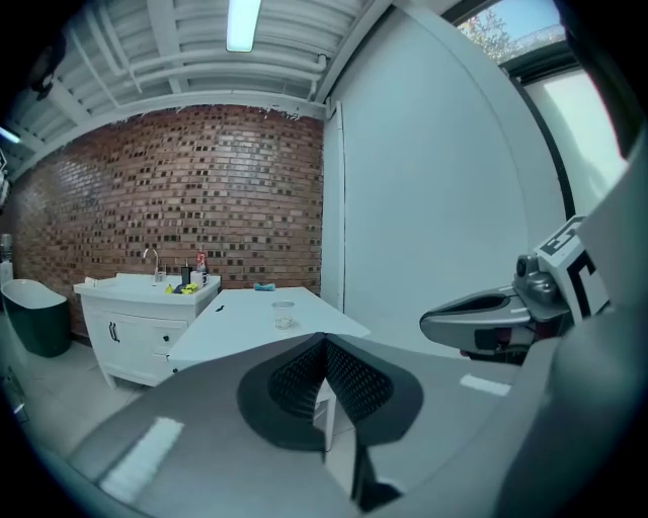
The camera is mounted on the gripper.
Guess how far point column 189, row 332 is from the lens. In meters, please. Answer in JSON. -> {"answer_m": 0.363}
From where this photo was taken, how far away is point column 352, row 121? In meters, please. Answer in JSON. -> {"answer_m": 0.878}
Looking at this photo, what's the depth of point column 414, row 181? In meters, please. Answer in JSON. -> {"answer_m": 0.523}
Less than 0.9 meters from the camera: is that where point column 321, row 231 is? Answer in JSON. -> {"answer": false}
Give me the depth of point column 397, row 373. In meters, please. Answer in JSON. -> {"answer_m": 0.051}
